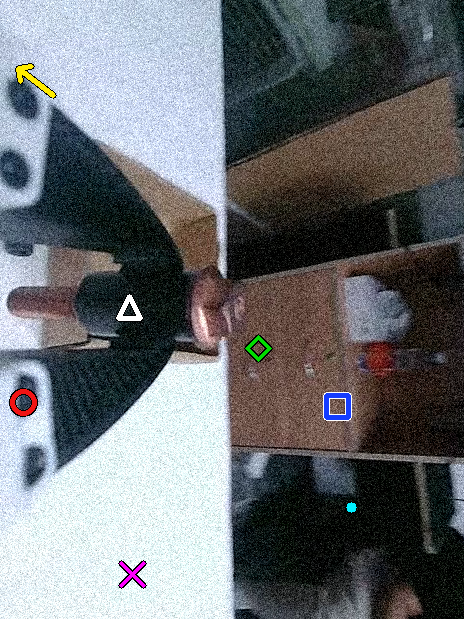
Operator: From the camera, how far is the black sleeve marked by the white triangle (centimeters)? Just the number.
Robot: 12.4
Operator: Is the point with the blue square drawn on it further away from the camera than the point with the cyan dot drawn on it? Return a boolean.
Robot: false
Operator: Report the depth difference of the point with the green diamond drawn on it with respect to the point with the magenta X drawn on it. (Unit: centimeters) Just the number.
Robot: 97.1
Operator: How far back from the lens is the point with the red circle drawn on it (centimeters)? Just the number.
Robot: 7.4
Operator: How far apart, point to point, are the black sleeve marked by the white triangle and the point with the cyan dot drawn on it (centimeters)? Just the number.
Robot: 182.3
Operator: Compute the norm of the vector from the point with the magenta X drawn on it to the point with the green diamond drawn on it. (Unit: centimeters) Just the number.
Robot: 99.1
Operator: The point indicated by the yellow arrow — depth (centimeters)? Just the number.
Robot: 7.0
